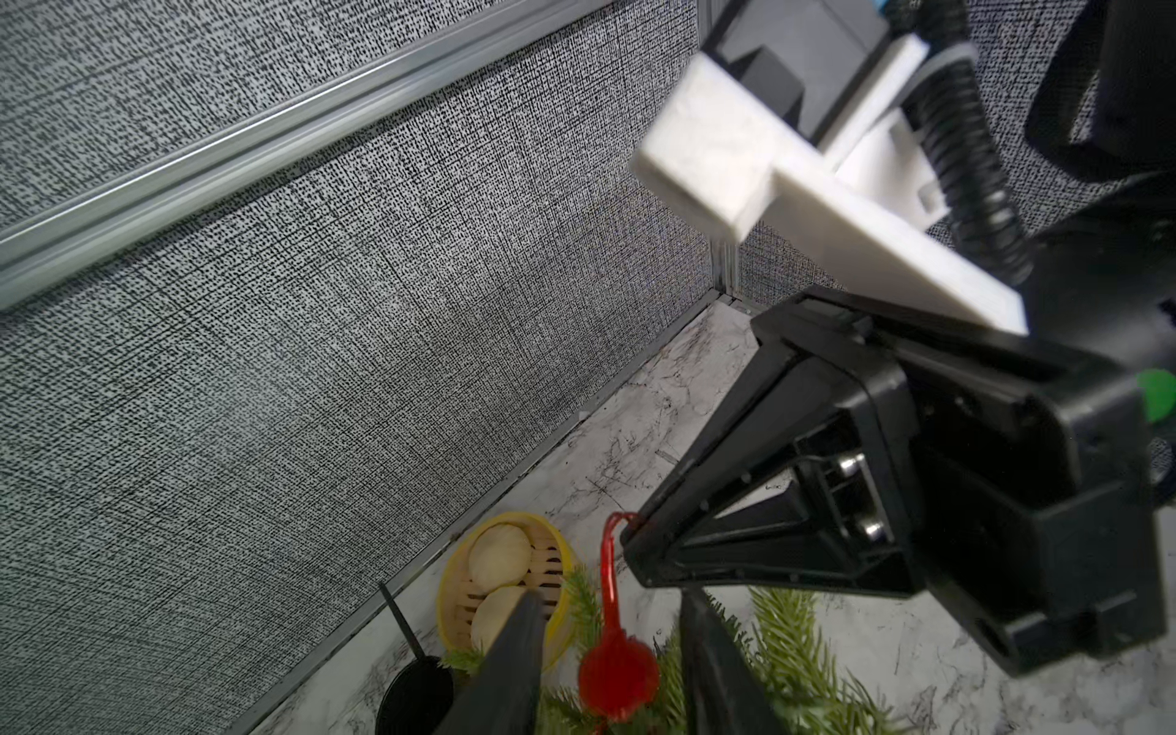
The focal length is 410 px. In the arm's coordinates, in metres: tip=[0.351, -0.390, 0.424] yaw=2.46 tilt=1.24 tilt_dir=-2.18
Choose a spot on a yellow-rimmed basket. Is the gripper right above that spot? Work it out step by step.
Yellow-rimmed basket: pixel (553, 557)
Spot straight below the gripper: (625, 643)
Offset right in the picture: about -0.142 m
Offset up in the picture: about 0.167 m
Picture right, in the arm's axes = (cos(yaw), sin(yaw)) = (cos(2.46), sin(2.46)) = (-0.777, 0.630)
Picture up, in the arm's axes = (-sin(yaw), cos(yaw)) = (-0.630, -0.777)
Move = offset right * picture right + offset up * picture up = -0.142 * (-0.777, 0.630) + 0.167 * (-0.630, -0.777) = (0.005, -0.219) m
New position = tip + move = (0.351, -0.390) + (0.005, -0.219) = (0.356, -0.609) m
Length of the move = sqrt(0.005^2 + (-0.219)^2) = 0.219 m
Lined up (within 0.02 m)? 0.219 >= 0.02, so no
